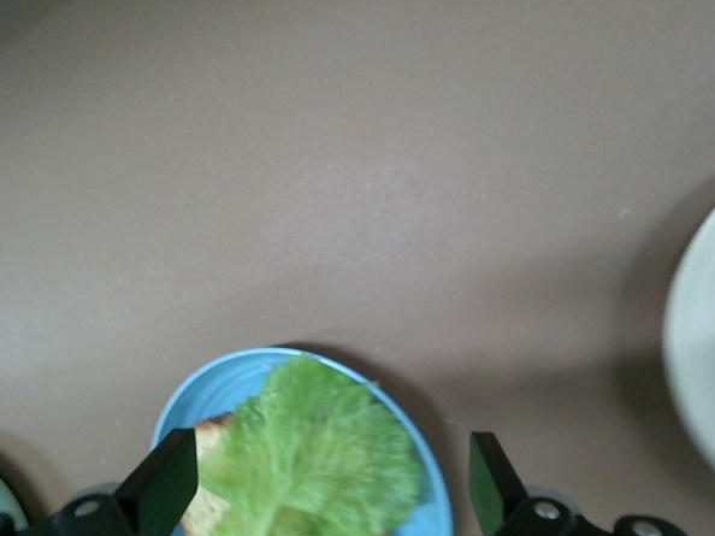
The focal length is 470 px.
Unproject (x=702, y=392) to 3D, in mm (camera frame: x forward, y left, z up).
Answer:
(205, -156, -56)

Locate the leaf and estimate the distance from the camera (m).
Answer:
(312, 459), 0.254 m

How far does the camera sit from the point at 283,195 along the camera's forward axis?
0.292 meters

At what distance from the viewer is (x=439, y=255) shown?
0.263 metres

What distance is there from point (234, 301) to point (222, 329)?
0.071 feet

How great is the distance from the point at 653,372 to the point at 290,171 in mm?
230

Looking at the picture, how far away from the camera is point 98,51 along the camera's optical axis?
33.0 centimetres

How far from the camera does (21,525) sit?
374mm

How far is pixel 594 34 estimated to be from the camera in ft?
0.757

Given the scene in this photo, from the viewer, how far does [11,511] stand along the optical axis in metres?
0.373

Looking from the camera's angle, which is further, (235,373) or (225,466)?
(235,373)

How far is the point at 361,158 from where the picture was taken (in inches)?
10.79

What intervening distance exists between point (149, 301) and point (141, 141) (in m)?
0.111

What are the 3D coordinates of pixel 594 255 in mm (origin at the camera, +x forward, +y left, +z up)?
(237, -122, 6)

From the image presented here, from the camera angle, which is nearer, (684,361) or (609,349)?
(684,361)

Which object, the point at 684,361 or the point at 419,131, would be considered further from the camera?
the point at 419,131

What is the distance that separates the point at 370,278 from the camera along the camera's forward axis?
278 mm

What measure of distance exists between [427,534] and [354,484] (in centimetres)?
5.5
